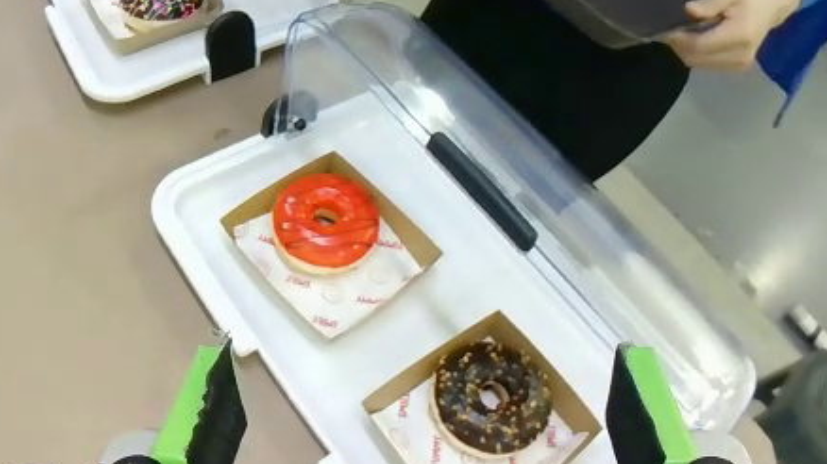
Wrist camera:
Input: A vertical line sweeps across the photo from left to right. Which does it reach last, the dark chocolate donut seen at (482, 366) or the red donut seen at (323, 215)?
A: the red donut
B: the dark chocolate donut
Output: B
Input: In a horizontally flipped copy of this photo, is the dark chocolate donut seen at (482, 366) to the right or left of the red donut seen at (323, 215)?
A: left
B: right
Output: A
